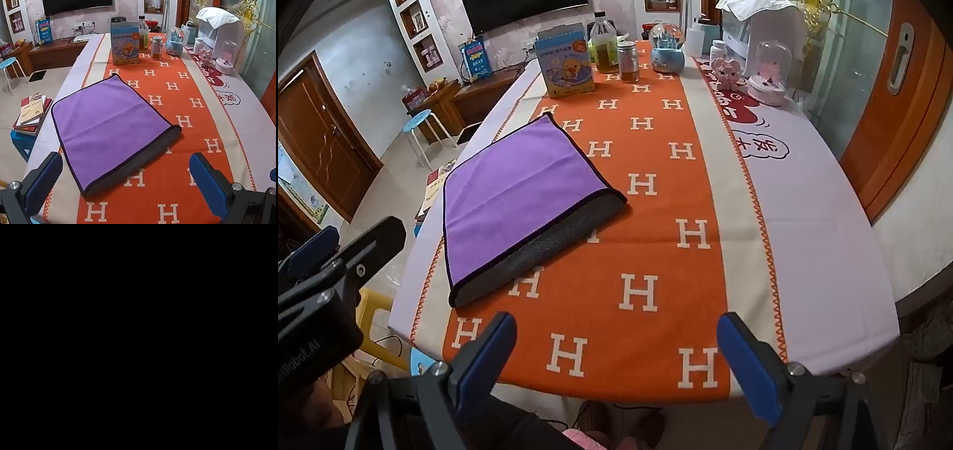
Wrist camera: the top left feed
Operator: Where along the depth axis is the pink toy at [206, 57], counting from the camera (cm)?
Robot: 67.0 cm
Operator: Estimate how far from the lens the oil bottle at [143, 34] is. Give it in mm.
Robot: 690 mm
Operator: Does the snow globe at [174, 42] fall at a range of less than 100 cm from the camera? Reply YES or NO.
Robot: YES
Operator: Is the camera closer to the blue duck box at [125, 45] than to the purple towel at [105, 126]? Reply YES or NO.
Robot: NO
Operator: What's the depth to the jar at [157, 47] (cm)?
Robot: 66.2 cm
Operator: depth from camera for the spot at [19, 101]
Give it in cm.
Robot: 154.7 cm
